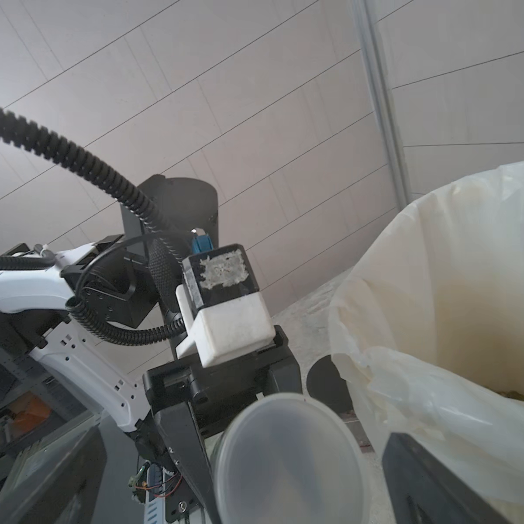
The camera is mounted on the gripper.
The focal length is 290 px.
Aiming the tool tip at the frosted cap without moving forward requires 0.6in to the right and 0.5in down.
